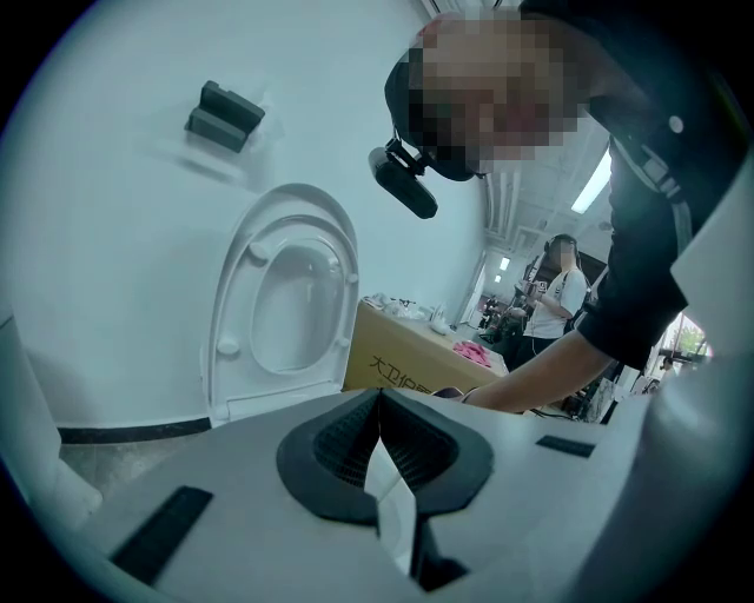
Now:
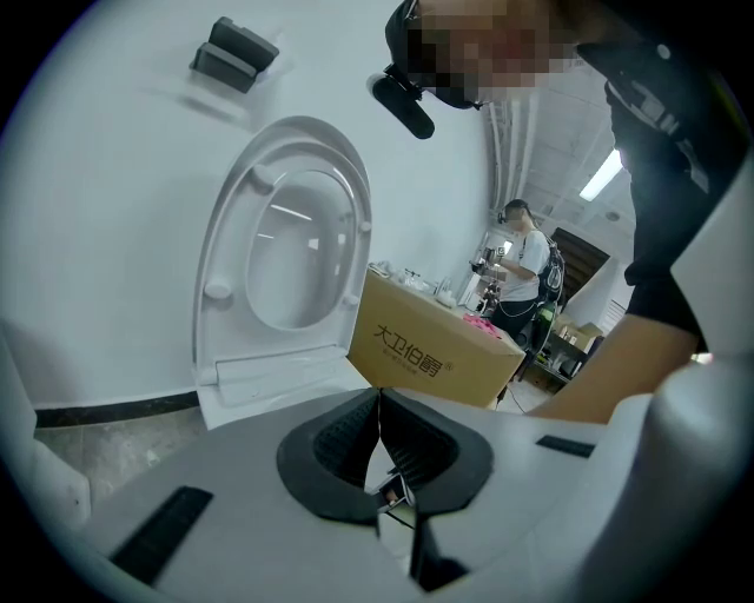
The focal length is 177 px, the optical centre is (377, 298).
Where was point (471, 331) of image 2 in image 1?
[461, 362]
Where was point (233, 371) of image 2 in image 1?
[242, 408]
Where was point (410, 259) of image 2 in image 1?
[404, 288]
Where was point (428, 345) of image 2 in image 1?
[420, 375]
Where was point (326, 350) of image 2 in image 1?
[323, 386]
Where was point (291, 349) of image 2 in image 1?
[291, 387]
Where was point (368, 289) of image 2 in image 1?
[360, 325]
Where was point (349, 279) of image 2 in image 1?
[340, 324]
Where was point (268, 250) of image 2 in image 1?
[267, 303]
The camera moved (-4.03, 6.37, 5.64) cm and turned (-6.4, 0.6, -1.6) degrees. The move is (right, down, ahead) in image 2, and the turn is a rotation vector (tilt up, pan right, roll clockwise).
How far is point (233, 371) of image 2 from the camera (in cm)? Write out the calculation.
Same point in image 1: (242, 408)
Lens distortion: too large to triangulate
Depth by eye ~ 26.0 cm
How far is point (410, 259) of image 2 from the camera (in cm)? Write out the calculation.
Same point in image 1: (404, 288)
Lens distortion: small
Without the rotation = (404, 288) rotated by (6.4, -0.6, 1.6) degrees = (403, 269)
Parallax in y = 269 - 259 = 10 px
Pixels from centre = 269 - 298 = -29 px
Depth = (focal length * move down - pixels from centre * move ahead) / parallax = (177 * 6.37 - (-29) * 5.64) / 10 = (1127.49 - (-163.56)) / 10 = 1291.05 / 10 = 129.1 cm
